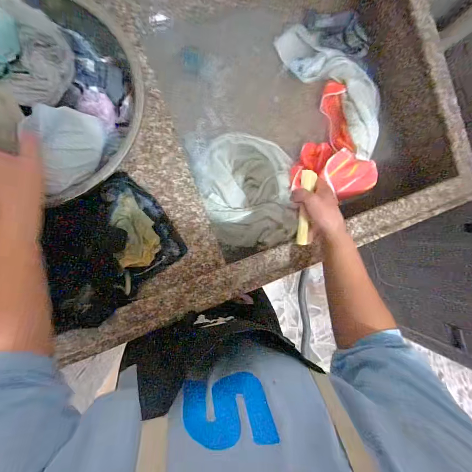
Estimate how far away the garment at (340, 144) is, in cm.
64.3
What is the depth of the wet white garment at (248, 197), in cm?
64.6
